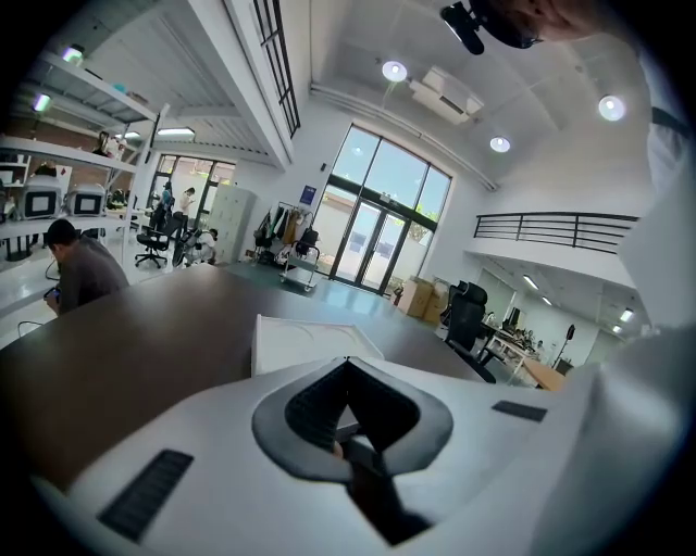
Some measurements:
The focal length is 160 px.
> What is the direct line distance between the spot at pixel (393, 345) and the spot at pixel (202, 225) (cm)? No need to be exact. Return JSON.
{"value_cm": 566}
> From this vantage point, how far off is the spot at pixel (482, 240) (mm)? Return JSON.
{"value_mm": 4248}
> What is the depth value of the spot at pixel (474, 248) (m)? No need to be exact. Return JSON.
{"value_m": 4.46}
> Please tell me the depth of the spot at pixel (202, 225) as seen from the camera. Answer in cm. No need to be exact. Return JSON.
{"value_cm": 374}
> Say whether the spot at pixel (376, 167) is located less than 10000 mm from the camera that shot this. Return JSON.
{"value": true}
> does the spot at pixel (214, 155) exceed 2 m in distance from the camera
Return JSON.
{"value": true}
